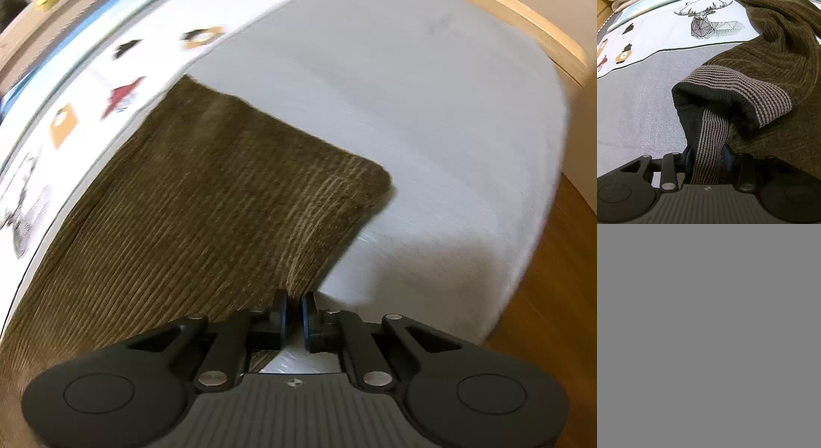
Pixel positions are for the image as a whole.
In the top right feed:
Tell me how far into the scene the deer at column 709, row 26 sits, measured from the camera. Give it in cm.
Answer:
26.5 cm
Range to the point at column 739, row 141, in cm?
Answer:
15.3 cm
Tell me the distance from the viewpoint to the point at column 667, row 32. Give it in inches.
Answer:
11.4 in
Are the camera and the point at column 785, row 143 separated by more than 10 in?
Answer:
no
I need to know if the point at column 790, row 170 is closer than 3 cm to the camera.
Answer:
no
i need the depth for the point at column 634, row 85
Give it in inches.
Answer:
9.8 in
